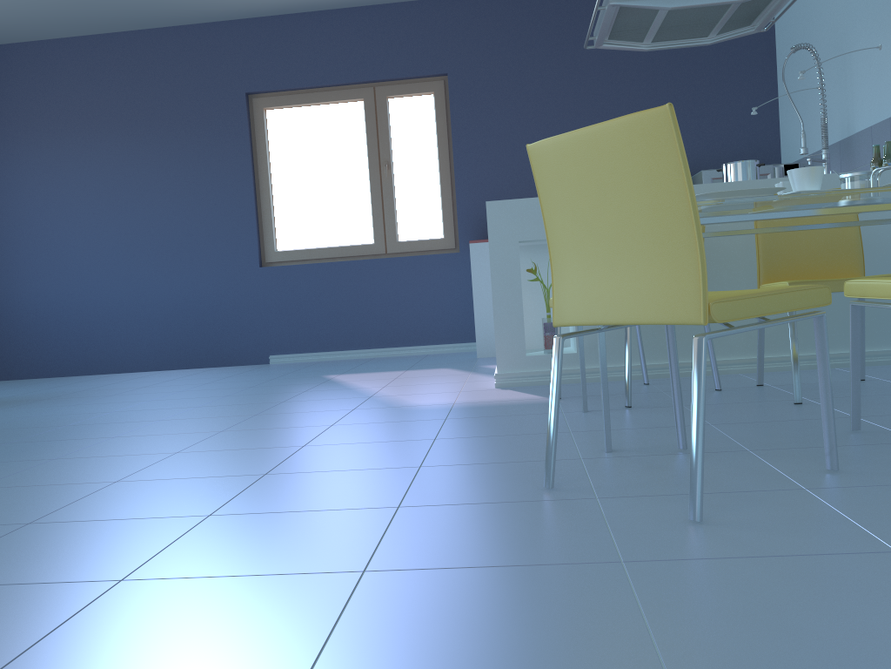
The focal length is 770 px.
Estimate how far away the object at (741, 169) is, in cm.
341.2
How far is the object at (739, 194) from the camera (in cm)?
193.0
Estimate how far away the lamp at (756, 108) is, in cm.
459.5
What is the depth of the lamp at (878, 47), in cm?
383.2
